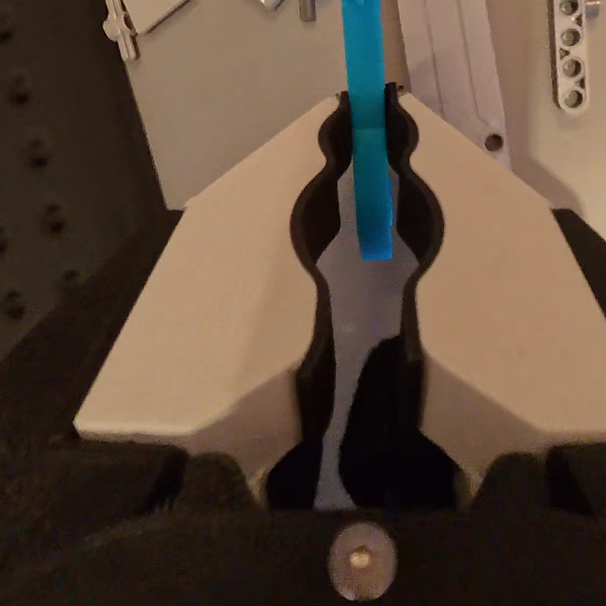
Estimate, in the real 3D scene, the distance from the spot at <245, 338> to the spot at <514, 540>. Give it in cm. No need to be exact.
4 cm

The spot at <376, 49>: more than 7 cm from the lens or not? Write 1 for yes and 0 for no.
1

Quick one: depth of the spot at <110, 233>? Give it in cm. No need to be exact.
19 cm

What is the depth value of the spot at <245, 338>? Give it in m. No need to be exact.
0.08 m

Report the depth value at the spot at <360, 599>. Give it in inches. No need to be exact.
2 in

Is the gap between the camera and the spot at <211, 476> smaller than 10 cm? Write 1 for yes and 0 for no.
1

